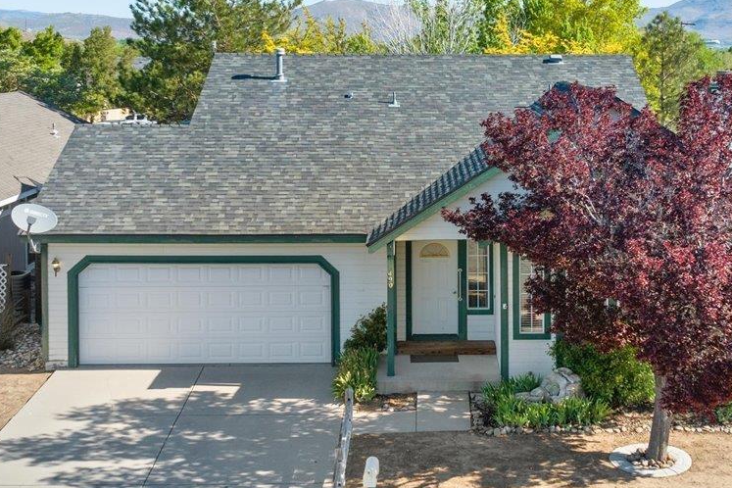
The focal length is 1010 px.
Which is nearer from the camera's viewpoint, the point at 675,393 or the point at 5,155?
the point at 675,393

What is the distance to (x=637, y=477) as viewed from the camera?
13948 millimetres

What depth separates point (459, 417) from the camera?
16.6 meters

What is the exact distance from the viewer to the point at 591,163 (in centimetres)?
1367

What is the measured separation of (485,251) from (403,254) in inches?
63.1

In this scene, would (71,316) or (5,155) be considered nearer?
(71,316)

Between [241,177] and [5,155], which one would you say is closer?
[241,177]

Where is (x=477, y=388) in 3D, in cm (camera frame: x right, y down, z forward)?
(198, 257, 1777)

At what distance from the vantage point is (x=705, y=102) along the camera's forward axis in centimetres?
1387

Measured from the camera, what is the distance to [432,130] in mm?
22032

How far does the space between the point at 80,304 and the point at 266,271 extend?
3.61 m

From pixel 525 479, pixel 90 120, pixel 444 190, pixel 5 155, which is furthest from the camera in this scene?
pixel 90 120

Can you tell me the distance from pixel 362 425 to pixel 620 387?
436 cm

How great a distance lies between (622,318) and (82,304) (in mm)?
10912

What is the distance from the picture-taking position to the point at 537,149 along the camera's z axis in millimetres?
13644

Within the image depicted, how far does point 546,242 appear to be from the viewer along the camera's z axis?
13387 mm

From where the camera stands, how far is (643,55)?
52.6m

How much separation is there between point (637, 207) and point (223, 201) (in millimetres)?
9351

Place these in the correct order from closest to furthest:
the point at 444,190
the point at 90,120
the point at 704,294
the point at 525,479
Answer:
1. the point at 704,294
2. the point at 525,479
3. the point at 444,190
4. the point at 90,120

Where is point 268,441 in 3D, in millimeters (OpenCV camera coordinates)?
(-1516, 3061, 15638)

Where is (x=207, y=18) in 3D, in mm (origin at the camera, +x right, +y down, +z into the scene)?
(-6791, -9684, 44061)

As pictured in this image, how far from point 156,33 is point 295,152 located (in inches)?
1013

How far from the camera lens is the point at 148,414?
671 inches
